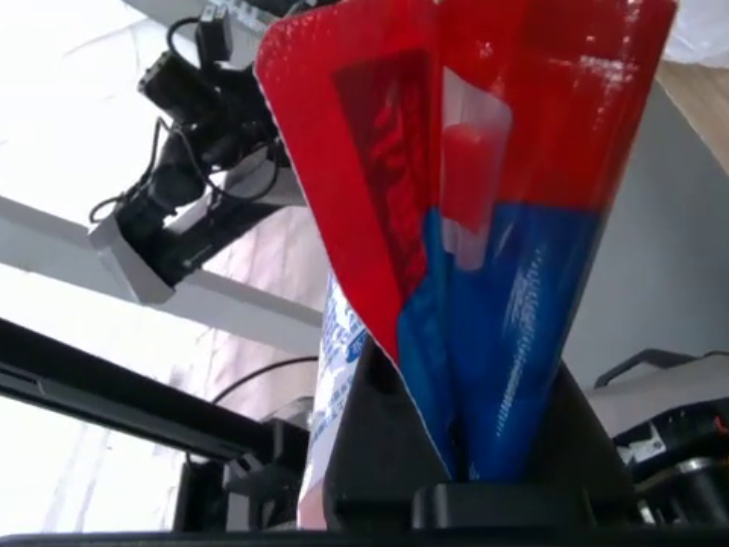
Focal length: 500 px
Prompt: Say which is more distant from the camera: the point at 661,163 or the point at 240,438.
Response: the point at 661,163

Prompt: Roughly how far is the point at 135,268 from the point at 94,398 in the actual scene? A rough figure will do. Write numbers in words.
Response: three hundred seventy-six millimetres

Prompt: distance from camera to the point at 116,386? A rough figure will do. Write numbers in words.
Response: three hundred thirty millimetres

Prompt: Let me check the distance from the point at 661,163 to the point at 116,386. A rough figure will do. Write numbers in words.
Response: one thousand three hundred ninety-five millimetres

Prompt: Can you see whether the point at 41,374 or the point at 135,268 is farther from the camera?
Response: the point at 135,268

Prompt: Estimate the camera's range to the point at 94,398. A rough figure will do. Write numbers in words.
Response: three hundred twenty-two millimetres

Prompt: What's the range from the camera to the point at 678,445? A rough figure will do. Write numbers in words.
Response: nine hundred twenty-two millimetres

